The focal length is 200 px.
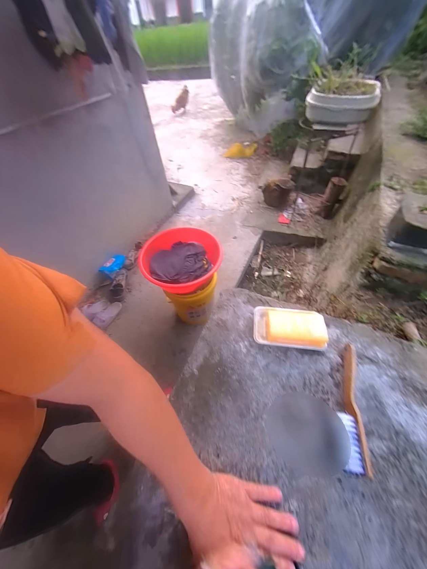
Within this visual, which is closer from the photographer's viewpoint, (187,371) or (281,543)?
(281,543)

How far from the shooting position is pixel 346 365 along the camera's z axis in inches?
14.73

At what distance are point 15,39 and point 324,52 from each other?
6.982 ft

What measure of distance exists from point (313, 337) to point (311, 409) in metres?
0.13

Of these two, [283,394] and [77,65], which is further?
[77,65]

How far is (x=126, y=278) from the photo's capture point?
1479 mm

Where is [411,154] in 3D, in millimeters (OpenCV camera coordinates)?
(1304, -858, 1290)

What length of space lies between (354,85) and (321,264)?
1.18m

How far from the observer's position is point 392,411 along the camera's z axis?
355 millimetres

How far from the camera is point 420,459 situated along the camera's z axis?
31.9cm

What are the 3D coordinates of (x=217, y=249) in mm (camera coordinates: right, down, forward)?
(23, -193, 1079)

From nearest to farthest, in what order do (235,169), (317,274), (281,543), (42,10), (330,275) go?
1. (281,543)
2. (42,10)
3. (330,275)
4. (317,274)
5. (235,169)

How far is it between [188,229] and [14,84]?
0.88 m

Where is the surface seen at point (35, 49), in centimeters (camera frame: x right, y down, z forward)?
(-67.0, -88.6, 73.9)

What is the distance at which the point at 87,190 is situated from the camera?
122.1 cm

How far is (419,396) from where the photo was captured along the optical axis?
0.37m

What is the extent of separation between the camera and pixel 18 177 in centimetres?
97.4

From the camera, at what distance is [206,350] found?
43.1cm

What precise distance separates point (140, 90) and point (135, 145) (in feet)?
0.98

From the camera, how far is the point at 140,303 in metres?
1.39

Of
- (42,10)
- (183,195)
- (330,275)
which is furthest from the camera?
(183,195)

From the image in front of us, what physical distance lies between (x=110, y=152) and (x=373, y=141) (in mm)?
1993

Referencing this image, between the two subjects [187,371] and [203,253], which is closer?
[187,371]
